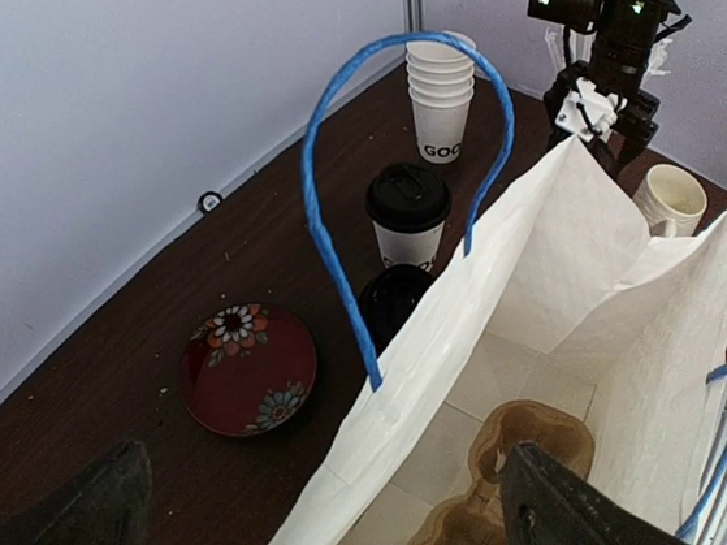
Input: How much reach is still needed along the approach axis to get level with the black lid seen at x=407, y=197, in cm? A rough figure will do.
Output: 34 centimeters
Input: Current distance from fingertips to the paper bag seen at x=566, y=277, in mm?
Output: 242 millimeters
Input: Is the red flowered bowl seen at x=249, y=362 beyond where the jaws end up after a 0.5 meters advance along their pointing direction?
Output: nope
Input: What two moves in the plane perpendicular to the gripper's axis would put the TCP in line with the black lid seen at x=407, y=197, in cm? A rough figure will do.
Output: right by 8 centimeters; down by 4 centimeters
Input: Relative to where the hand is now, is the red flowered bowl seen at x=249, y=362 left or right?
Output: left
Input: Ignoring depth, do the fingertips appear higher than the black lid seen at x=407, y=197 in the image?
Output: nope
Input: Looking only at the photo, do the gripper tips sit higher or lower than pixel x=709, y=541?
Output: higher
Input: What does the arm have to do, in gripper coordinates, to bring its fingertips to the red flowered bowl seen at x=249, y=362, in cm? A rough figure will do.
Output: left by 9 centimeters; down by 22 centimeters; forward by 31 centimeters
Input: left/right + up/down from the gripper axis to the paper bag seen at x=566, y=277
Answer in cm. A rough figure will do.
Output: right by 16 centimeters; down by 4 centimeters
